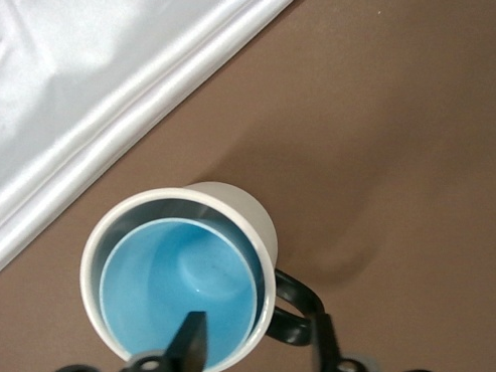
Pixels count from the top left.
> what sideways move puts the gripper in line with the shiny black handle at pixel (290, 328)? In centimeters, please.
1.4 cm right.
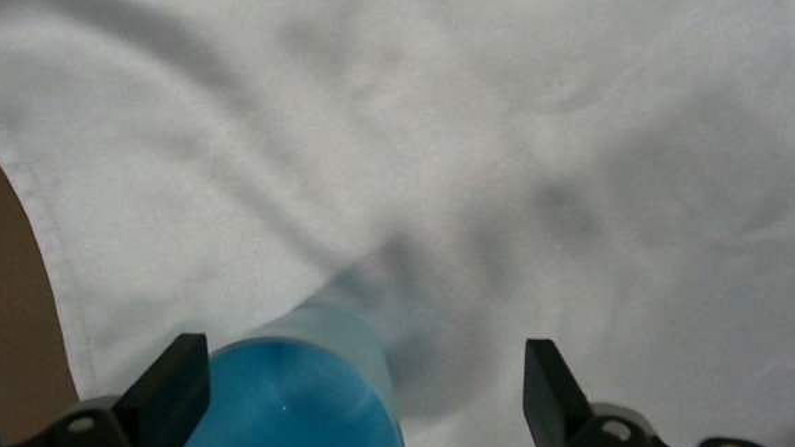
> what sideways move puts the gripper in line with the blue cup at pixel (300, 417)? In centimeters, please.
3.4 cm left.
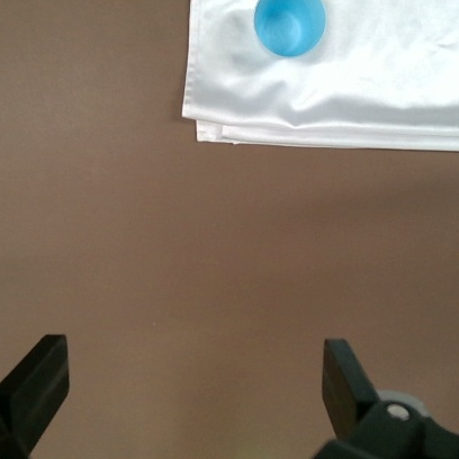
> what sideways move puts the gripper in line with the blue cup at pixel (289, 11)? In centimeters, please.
8.3 cm right.
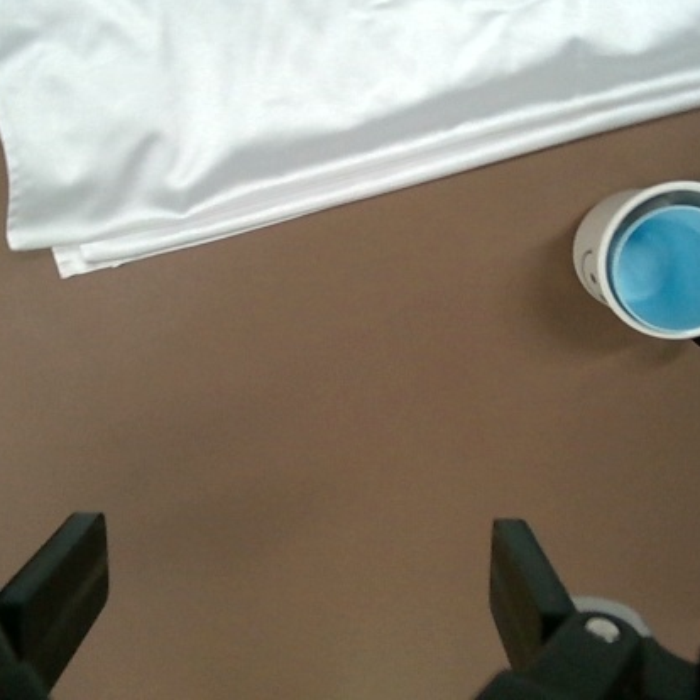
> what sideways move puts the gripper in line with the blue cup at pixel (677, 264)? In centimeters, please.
23.7 cm right.
